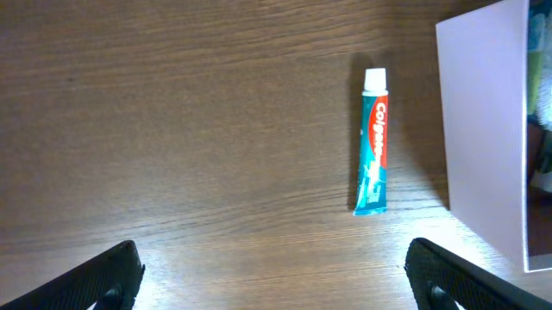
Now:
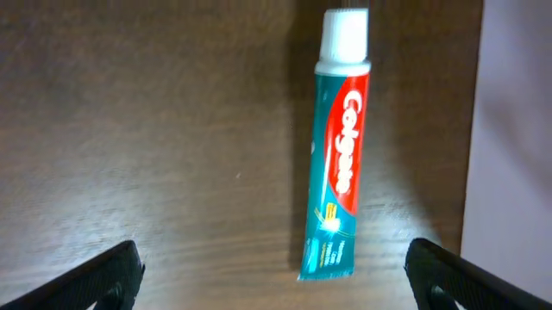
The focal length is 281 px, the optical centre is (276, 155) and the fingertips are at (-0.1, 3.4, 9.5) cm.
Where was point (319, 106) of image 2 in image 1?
[364, 111]
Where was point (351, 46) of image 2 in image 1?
[379, 83]
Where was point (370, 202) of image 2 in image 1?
[393, 166]
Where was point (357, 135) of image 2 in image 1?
[384, 124]
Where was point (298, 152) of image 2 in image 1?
[353, 137]
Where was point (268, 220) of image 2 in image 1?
[336, 177]
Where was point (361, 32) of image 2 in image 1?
[383, 77]
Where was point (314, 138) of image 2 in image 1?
[362, 127]
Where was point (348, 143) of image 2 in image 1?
[380, 127]
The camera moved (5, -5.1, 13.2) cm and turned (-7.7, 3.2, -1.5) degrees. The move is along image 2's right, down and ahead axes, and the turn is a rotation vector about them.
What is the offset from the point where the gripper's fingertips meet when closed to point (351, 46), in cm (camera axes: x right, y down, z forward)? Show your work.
In image 1: (379, 83)
Lens distortion: small
With the camera's turn undone = (379, 83) rotated by (7.7, -3.2, 1.5) degrees = (368, 46)
Parallax in x = 368 - 351 = 17 px
Pixels from centre = 368 - 276 = 92 px
Depth = (focal length * move right - pixels from centre * move ahead) / parallax = (281 * 5 - 92 * 13.2) / 17 = (1405 - 1214.4) / 17 = 190.6 / 17 = 11.2 cm
Right of the camera = (x - centre x) * depth / focal length = (351 - 276) * 11.2 / 281 = 3.0 cm
Down from the camera = (y - centre y) * depth / focal length = (46 - 155) * 11.2 / 281 = -4.3 cm
Offset = (right, down, depth) - fingertips = (3.0, -4.3, 11.2) - (-0.1, 3.4, 9.5) = (3.1, -7.7, 1.7) cm
Would the fingertips close on that exact spot? no
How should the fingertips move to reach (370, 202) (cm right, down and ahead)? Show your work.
In image 1: (393, 166)
Lens distortion: small
With the camera's turn undone = (393, 166) rotated by (7.7, -3.2, 1.5) degrees = (375, 131)
Parallax in y = 131 - 202 = -71 px
Pixels from centre = 131 - 155 = -24 px
Depth = (focal length * move down - pixels from centre * move ahead) / parallax = (281 * (-5.1) - (-24) * 13.2) / (-71) = (-1433.1 - (-316.8)) / (-71) = -1116.3 / (-71) = 15.7 cm
Right of the camera = (x - centre x) * depth / focal length = (370 - 276) * 15.7 / 281 = 5.3 cm
Down from the camera = (y - centre y) * depth / focal length = (202 - 155) * 15.7 / 281 = 2.6 cm
Offset = (right, down, depth) - fingertips = (5.3, 2.6, 15.7) - (-0.1, 3.4, 9.5) = (5.4, -0.8, 6.2) cm
Would the fingertips close on that exact spot? no
